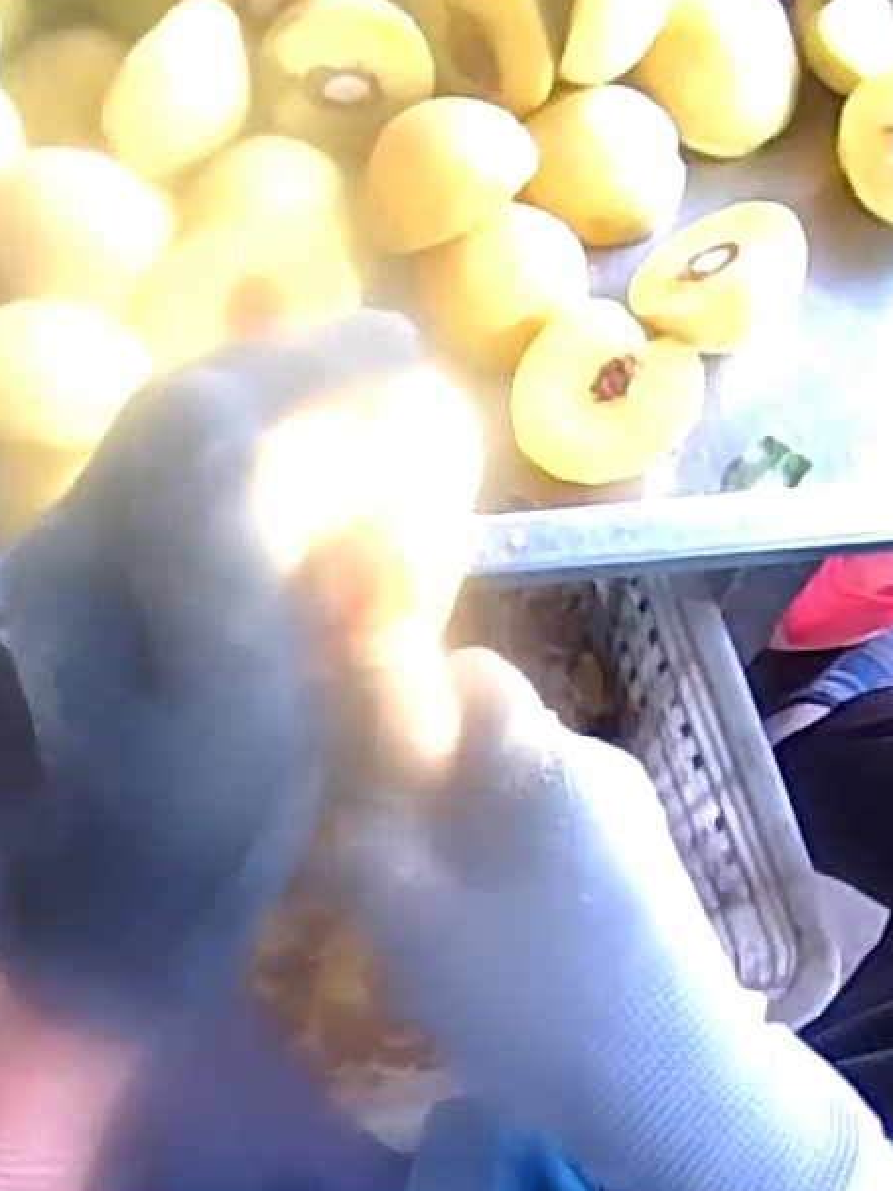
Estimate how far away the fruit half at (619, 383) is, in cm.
46.8
